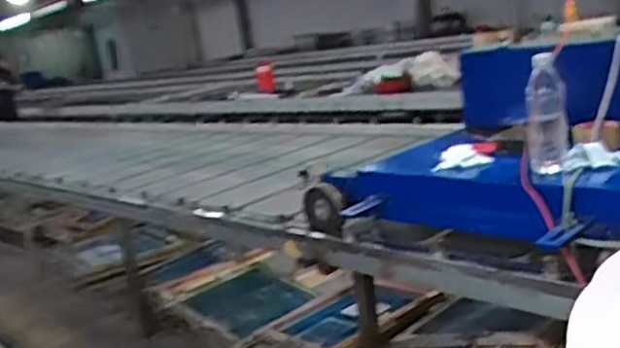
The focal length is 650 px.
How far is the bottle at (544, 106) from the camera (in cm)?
111.0
